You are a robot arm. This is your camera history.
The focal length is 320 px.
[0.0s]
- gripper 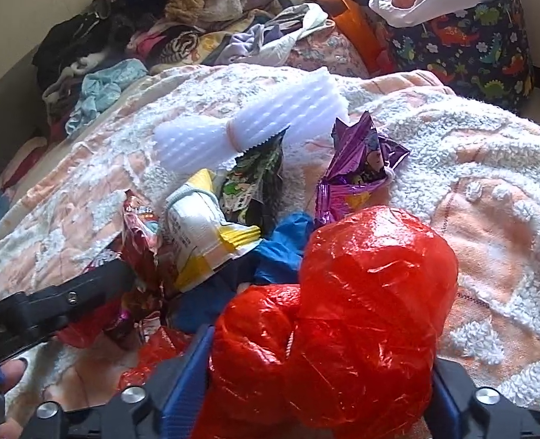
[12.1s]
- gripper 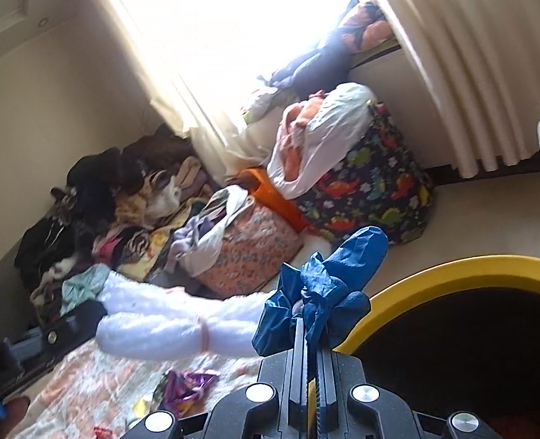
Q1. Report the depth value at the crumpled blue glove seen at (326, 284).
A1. About 0.117 meters.

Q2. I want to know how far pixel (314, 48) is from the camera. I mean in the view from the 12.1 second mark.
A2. About 1.273 meters.

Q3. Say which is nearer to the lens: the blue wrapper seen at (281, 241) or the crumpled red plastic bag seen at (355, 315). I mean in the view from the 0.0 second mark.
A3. The crumpled red plastic bag.

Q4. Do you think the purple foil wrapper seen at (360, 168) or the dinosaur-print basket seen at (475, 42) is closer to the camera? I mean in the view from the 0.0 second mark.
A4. The purple foil wrapper.

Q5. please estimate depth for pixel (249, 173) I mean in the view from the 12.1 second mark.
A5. About 1.695 meters.

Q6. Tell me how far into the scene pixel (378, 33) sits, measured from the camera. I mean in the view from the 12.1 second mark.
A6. About 1.051 meters.

